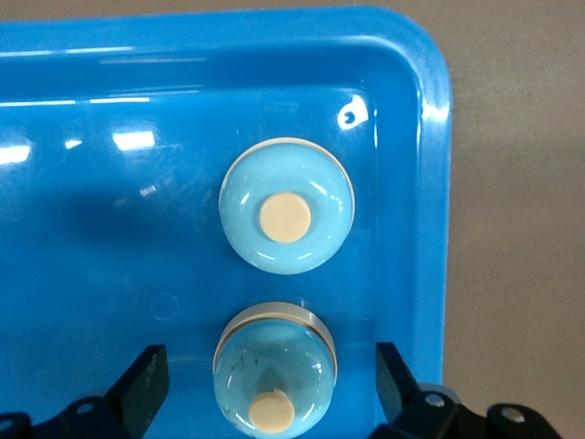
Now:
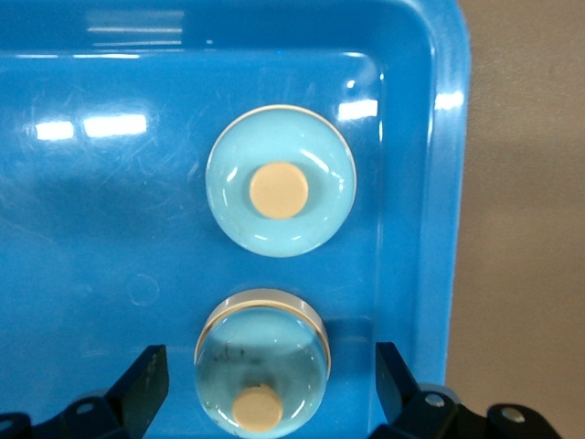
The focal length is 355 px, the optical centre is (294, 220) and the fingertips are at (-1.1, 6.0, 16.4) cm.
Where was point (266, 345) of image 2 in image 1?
[278, 354]
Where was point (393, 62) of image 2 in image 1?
[383, 96]
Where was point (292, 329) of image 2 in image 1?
[300, 339]
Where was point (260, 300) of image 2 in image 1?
[272, 313]
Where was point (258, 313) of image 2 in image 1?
[269, 324]
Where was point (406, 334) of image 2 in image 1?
[405, 335]
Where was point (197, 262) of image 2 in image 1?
[214, 280]
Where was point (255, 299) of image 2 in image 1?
[267, 312]
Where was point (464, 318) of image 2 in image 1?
[459, 324]
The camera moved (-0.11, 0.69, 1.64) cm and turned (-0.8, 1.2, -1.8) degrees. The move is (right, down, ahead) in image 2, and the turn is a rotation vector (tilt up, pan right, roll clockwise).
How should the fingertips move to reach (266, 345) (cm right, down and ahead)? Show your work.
Match in image 1: (278, 354)
Lens distortion: small
Without the rotation = (278, 354) rotated by (0.8, -1.2, 1.8) degrees = (267, 348)
Parallax in y = 348 − 345 = 3 px, too small to triangulate
Estimated depth ≈ 14.3 cm
Right of the camera = (x − centre x) × depth / focal length = (266 − 294) × 14.3 / 355 = -1.1 cm
Down from the camera = (y − centre y) × depth / focal length = (345 − 220) × 14.3 / 355 = 5.0 cm
Offset = (right, down, depth) − fingertips = (-1.1, 5.0, 14.3) − (-1.1, 6.0, 16.4) = (0.0, -1.0, -2.1) cm
If I closed now, would that point be between the fingertips? maybe
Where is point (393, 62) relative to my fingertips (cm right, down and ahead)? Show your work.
Match in image 1: (383, 96)
Lens distortion: small
Without the rotation = (383, 96) rotated by (0.8, -1.2, 1.8) degrees = (379, 94)
Parallax in y = 94 − 62 = 32 px
Pixels from centre = 94 − 220 = -126 px
Depth = (focal length × move down − pixels from centre × move ahead) / parallax = (355 × 0.69 − (-126) × 1.64) / 32 = (244.95 − (-206.64)) / 32 = 451.59 / 32 = 14.1 cm
Right of the camera = (x − centre x) × depth / focal length = (393 − 294) × 14.1 / 355 = 3.9 cm
Down from the camera = (y − centre y) × depth / focal length = (62 − 220) × 14.1 / 355 = -6.3 cm
Offset = (right, down, depth) − fingertips = (3.9, -6.3, 14.1) − (-1.1, 6.0, 16.4) = (5.0, -12.3, -2.3) cm
If I closed now, would that point be between the fingertips? no
